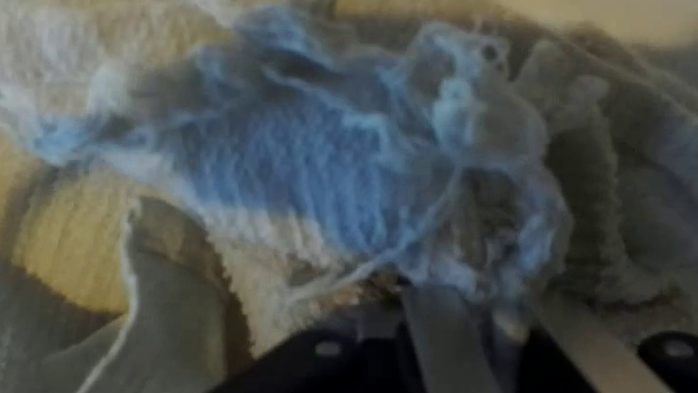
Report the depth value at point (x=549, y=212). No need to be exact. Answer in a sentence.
That's 12cm.
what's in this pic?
A blurry close-up of crumpled, frayed fabric in pale, tan and bluish tones, with a gripper's dark and grey jaws at the bottom edge.
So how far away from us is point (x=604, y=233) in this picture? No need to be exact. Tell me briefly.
13cm, roughly.
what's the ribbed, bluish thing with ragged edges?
A piece of frayed fabric
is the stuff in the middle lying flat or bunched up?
Bunched up and wrinkled
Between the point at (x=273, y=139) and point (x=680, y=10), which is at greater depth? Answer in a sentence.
The more distant is point (x=680, y=10).
